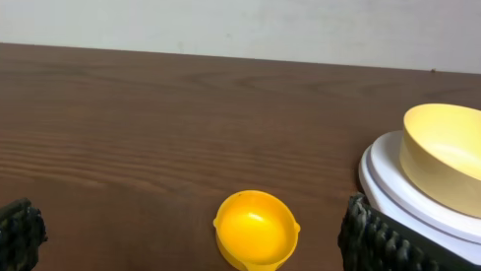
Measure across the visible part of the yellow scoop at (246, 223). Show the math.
True span ~ 6.2 cm
Edge pixels: (224, 201), (283, 260)
Apparent span = sqrt((283 - 224)**2 + (260 - 201)**2) = 83 px
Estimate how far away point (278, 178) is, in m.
0.34
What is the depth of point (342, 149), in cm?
38.0
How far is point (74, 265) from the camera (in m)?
0.24
